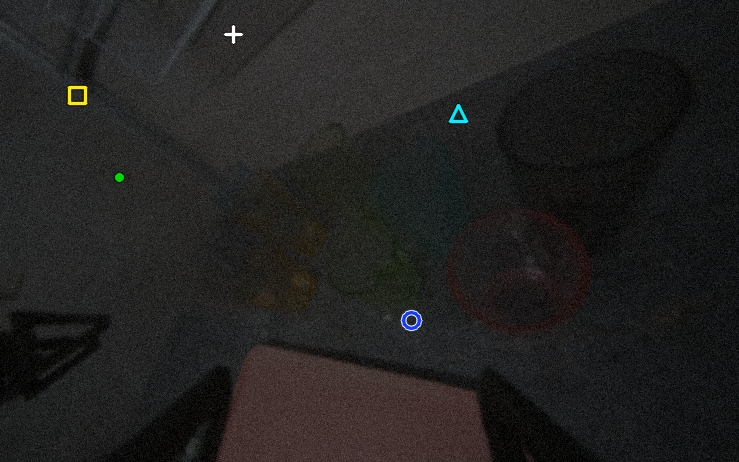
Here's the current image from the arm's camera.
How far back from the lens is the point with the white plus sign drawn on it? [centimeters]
45.5
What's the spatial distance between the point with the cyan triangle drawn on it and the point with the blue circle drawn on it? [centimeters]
30.2
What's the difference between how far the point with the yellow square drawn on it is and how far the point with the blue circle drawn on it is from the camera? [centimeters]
31.8
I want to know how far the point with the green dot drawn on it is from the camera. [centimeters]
66.0
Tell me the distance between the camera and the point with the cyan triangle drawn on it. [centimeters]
40.0
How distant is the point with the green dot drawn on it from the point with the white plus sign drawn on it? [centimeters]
47.8
